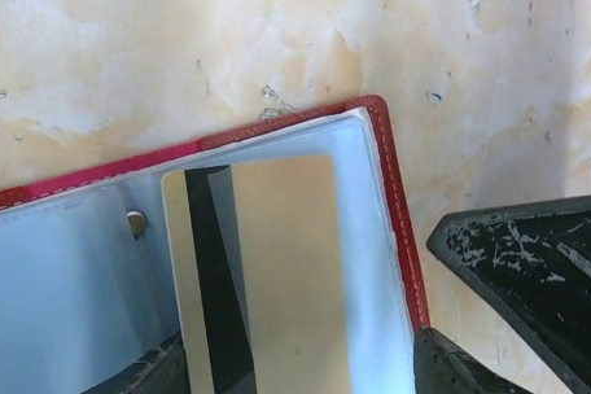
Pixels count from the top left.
I need to line up with the card holder seen at (5, 296). How far sideways?
Answer:
Something like 7.2cm to the left.
How far must the end effector move forward until its tips are level with the loose tan card seen at (290, 283)?
Answer:
It's 1.1cm.
Where does the loose tan card seen at (290, 283) sit laterally compared with the fingertips?
Answer:
Probably 0.4cm to the left.
